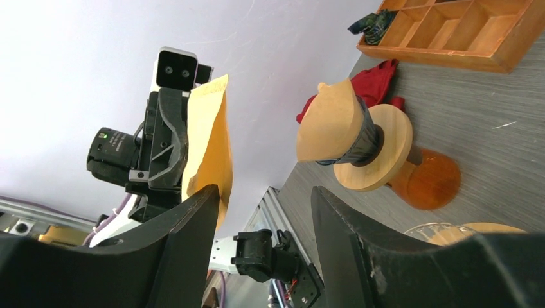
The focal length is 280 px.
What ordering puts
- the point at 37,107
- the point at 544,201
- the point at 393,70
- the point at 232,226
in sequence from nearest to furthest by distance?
the point at 544,201, the point at 393,70, the point at 37,107, the point at 232,226

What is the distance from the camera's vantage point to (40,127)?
67.0 centimetres

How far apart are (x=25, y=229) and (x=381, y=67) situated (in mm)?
966

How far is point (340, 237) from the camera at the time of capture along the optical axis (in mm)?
89

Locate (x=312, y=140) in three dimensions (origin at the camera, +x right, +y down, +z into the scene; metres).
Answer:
(0.054, -0.021, 0.346)

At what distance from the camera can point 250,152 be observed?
32.29 inches

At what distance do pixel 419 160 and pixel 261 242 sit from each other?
1.070ft

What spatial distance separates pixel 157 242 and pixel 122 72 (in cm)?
71.3

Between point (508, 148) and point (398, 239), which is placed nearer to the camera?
point (398, 239)

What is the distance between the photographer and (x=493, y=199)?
336 mm

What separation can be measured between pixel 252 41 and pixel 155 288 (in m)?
0.716

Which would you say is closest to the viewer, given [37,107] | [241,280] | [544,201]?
[544,201]

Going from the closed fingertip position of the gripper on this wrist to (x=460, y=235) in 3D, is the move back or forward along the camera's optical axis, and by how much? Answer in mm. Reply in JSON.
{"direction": "forward", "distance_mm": 63}

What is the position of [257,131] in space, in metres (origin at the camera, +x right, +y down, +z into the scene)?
(-0.034, -0.076, 0.800)

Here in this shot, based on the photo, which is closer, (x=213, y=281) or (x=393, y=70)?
(x=393, y=70)

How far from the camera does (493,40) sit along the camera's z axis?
412 millimetres

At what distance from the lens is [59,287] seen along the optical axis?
41 mm

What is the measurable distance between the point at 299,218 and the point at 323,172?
12.6 cm

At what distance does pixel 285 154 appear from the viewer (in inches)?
33.40

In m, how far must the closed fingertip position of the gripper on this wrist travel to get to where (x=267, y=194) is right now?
0.736

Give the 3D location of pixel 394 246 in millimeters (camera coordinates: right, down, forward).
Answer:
(31, 22, 67)

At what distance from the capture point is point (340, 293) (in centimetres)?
9.1

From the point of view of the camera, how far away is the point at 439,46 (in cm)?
49.5

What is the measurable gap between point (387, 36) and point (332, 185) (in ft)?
1.105

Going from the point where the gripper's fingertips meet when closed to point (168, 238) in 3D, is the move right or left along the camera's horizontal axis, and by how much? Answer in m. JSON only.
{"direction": "left", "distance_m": 0.025}

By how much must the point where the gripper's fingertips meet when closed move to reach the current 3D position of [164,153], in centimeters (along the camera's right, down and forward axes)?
(-9.1, -2.2, 10.2)

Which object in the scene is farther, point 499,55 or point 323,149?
point 499,55
